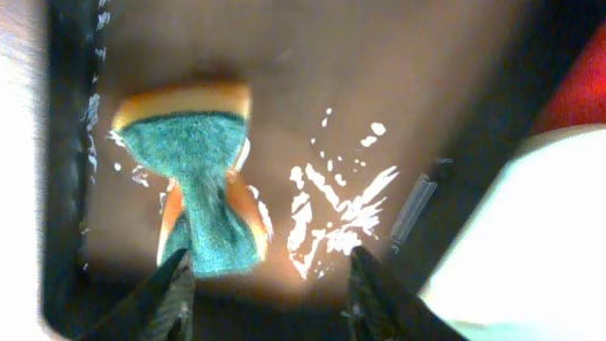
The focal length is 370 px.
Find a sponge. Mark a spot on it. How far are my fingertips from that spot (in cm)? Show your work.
Where the fingertips would meet: pixel (268, 266), depth ≈ 9.5 cm
Sponge: pixel (178, 124), depth ≈ 14.6 cm
Forward = object depth - fingertip depth = 14.6 - 9.5 = 5.1 cm
Right of the fingertips ≈ -3.6 cm
Down from the fingertips ≈ -3.8 cm
Distance = √(forward² + right² + down²) = √(5.1² + (-3.6)² + (-3.8)²) = 7.3 cm
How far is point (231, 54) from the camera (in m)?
0.162
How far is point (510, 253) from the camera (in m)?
0.236
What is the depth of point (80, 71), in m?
0.149
